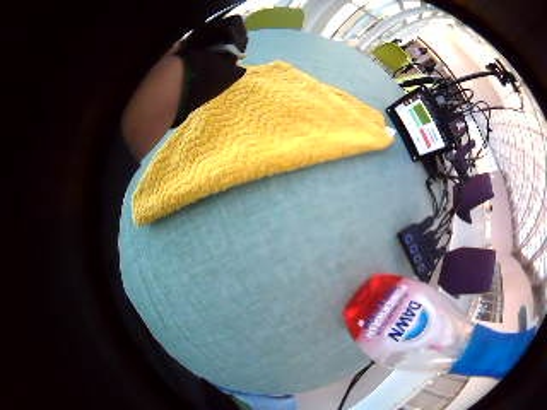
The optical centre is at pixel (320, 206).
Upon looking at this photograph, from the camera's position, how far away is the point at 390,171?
21.3 centimetres

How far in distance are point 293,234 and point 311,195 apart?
1.81 inches

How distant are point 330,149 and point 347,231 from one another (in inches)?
3.77

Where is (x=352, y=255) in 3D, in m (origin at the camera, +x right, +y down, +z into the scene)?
(0.039, 0.059, 0.161)

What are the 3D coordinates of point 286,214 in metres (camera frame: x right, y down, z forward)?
(-0.034, 0.008, 0.137)

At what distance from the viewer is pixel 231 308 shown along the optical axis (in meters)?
0.098

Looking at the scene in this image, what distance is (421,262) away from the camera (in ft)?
0.592

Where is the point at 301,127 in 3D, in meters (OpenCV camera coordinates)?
(-0.021, -0.087, 0.137)

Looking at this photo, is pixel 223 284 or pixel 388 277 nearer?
pixel 223 284

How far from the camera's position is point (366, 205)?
7.05 inches

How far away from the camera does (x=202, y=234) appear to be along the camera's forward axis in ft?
0.332

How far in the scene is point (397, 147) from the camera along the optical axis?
23.7cm

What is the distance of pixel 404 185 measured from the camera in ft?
0.736

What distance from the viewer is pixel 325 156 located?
145mm

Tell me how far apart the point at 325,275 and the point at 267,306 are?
73 mm

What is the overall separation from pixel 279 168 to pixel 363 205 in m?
0.113

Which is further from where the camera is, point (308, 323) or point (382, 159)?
point (382, 159)

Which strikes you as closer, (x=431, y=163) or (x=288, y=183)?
(x=288, y=183)

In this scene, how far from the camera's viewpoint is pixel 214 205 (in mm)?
110

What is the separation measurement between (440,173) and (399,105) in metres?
0.196

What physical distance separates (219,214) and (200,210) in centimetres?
2.2

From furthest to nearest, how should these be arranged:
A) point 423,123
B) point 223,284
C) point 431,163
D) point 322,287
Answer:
point 431,163, point 423,123, point 322,287, point 223,284

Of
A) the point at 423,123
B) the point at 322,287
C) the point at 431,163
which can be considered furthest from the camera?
the point at 431,163
